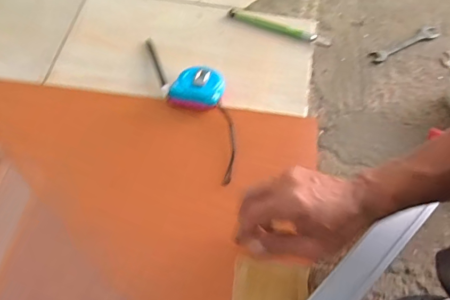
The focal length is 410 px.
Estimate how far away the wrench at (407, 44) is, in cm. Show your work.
Edges: (369, 61), (438, 29)
Physical size across the view ≈ 12.7 cm
Size in the image = sqrt((438 - 369)^2 + (61 - 29)^2) = 76 px
Distance from the camera = focal length * physical size / size in the image = 410 * 12.7 / 76 = 68.5 cm
